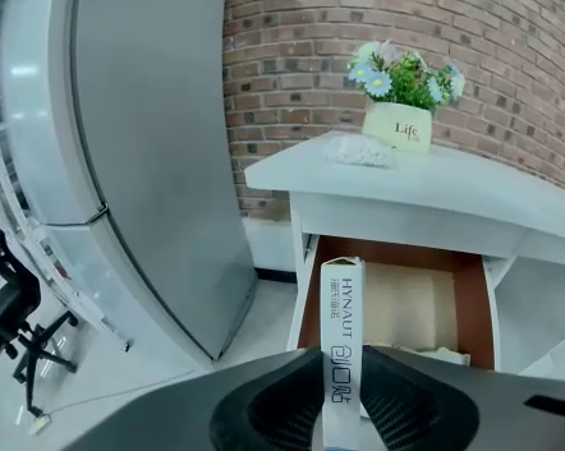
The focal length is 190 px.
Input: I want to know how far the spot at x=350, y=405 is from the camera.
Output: 2.9 inches
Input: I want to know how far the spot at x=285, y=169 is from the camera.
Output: 6.9 inches
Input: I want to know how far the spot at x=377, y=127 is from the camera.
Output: 10.9 inches
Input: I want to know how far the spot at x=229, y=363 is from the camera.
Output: 28.9 inches
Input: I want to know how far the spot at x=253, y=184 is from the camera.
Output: 6.8 inches
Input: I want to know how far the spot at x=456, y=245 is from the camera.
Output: 7.0 inches
